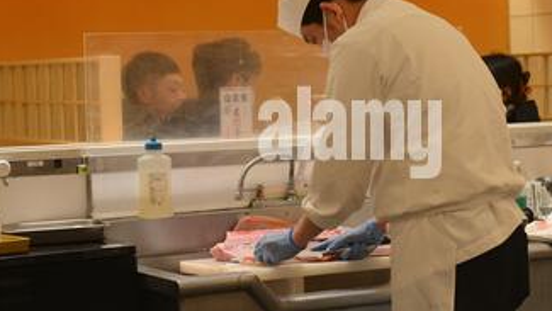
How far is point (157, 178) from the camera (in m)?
3.051
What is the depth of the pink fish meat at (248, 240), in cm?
296.3
